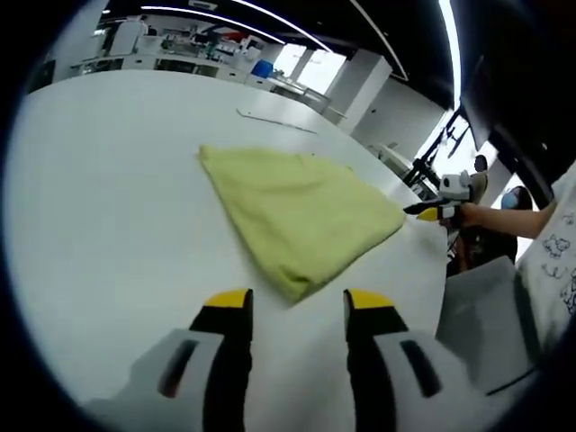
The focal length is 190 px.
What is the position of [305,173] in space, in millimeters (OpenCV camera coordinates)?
(15, -62, 306)

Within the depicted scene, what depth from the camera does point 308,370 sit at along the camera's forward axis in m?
0.10

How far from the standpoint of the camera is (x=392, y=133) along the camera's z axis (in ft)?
14.08

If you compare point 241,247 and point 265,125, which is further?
point 265,125

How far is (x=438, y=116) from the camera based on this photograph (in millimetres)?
3371

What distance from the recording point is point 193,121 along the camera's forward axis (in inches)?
11.15

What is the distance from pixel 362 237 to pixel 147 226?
0.25m

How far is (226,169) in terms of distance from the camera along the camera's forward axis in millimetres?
214

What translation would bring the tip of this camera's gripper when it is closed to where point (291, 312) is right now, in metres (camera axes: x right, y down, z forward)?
(-0.001, 0.026, 0.005)

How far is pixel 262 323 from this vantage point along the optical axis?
113 mm

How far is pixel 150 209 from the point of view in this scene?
0.13 meters

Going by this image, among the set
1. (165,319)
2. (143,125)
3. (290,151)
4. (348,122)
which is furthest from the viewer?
(348,122)

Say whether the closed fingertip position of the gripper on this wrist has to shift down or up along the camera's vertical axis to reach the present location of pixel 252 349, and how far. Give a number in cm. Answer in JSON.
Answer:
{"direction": "down", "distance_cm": 3.8}

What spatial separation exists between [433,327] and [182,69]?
11.602 feet

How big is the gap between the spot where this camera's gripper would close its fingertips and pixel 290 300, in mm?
23

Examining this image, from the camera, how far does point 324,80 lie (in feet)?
15.80

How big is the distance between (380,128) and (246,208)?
5.42 m

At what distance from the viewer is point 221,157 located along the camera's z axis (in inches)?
9.06

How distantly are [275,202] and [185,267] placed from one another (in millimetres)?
124

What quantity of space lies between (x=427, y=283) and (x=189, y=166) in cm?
39.6

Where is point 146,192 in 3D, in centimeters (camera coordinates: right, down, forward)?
(-14.2, -1.8, 13.8)

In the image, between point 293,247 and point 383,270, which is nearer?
point 293,247

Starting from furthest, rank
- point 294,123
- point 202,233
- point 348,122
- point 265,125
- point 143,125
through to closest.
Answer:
point 348,122 > point 294,123 > point 265,125 > point 143,125 > point 202,233

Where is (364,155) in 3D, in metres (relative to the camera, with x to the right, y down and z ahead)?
(0.290, -0.240, 0.750)

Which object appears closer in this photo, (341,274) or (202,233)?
(202,233)

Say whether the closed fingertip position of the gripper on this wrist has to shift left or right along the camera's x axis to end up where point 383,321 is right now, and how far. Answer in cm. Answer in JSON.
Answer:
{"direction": "right", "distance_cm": 4.6}

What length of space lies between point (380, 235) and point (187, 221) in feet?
0.88
